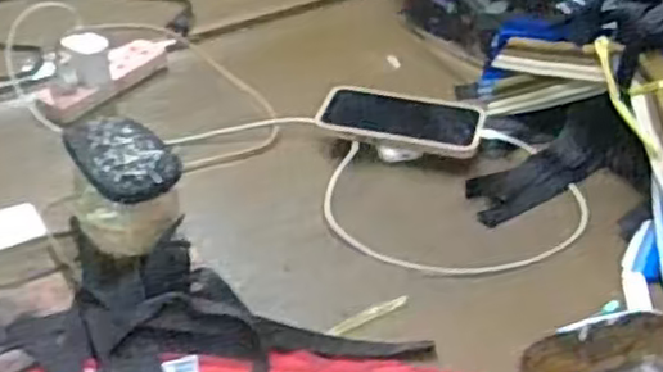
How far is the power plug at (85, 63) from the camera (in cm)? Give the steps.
Edge pixels: (86, 31), (86, 88)
Actual span ≈ 5.9 cm
Span in pixels = 88 − 31 = 57 px
Focal length ≈ 870 px
Depth = focal length × actual span ÷ span in pixels = 870 × 5.9 ÷ 57 = 90.1 cm
